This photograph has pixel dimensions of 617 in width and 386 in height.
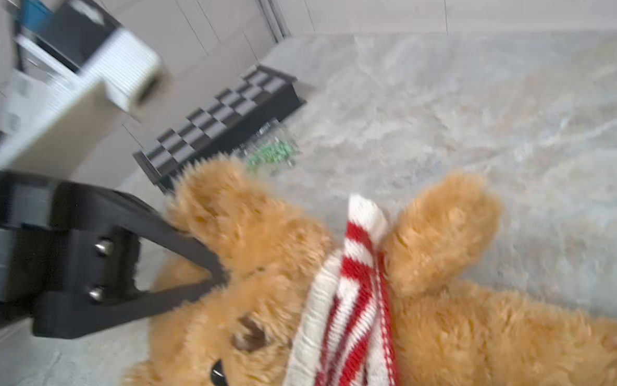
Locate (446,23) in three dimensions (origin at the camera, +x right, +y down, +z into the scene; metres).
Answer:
(0.231, -0.256, 0.595)

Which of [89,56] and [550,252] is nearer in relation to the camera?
[89,56]

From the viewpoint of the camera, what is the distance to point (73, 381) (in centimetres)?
37.6

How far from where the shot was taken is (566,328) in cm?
13.3

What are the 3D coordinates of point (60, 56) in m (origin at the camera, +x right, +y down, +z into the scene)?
(-0.110, -0.056, 0.191)

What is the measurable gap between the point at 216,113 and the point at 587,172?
1.638ft

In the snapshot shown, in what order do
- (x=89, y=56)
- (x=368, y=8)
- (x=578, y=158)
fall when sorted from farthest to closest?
(x=368, y=8) > (x=578, y=158) > (x=89, y=56)

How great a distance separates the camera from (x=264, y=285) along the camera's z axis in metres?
0.171

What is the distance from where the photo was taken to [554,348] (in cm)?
13.1

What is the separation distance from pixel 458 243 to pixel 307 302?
0.077 meters

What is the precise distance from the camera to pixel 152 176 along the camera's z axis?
1.751 ft

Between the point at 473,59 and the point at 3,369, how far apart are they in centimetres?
68.7

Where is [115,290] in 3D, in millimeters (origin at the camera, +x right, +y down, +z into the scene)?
(-96, 48, 189)

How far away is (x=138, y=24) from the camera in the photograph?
0.711 metres

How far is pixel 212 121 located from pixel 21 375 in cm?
37.5

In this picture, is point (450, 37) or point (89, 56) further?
point (450, 37)

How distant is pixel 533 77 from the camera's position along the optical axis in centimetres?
41.0

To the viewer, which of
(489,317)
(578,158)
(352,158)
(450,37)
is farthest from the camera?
(450,37)

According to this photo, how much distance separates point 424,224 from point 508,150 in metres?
0.240

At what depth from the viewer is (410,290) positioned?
0.164 metres

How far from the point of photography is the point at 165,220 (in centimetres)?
19.3

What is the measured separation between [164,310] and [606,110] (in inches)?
16.66
